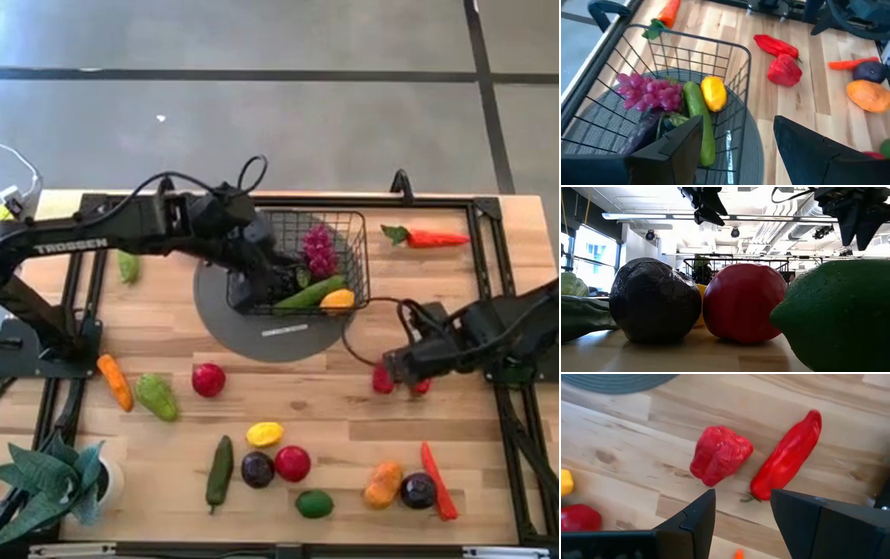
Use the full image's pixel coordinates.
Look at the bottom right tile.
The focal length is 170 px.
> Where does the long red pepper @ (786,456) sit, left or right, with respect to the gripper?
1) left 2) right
2
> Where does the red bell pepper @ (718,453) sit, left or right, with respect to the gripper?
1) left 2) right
1
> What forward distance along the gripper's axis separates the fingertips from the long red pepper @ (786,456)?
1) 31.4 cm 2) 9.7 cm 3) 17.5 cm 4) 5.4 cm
2
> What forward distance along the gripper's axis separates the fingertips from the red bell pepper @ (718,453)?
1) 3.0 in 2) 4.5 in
1
